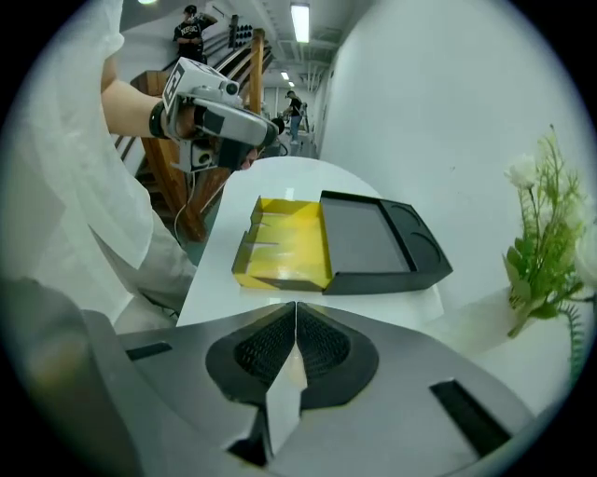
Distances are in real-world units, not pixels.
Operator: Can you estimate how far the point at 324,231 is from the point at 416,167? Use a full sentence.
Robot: The distance of the point at 416,167 from the point at 324,231 is about 15.5 in.
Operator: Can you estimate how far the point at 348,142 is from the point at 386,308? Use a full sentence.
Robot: The distance of the point at 386,308 from the point at 348,142 is about 50.2 in.
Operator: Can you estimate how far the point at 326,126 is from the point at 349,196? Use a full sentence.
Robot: The distance of the point at 349,196 from the point at 326,126 is about 100.9 in.
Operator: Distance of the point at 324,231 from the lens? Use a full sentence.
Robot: The distance from the camera to the point at 324,231 is 12.6 in.
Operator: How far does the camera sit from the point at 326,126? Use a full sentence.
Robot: From the viewpoint of this photo, the point at 326,126 is 81.0 in away.
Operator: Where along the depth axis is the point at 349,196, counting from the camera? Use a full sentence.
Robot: From where the picture was taken, the point at 349,196 is about 12.1 in away.
